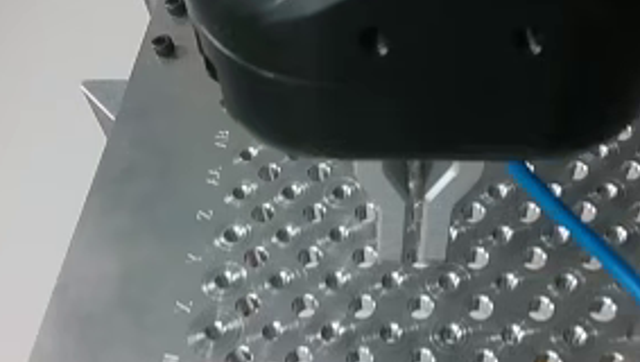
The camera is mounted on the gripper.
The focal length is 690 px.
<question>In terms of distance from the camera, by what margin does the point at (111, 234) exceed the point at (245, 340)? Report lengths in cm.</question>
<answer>3.5 centimetres</answer>
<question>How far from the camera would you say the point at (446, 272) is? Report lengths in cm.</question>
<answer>23.8 centimetres</answer>
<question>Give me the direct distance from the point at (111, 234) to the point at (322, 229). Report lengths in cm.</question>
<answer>8.0 centimetres</answer>
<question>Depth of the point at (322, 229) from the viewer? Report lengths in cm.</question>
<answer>25.7 centimetres</answer>
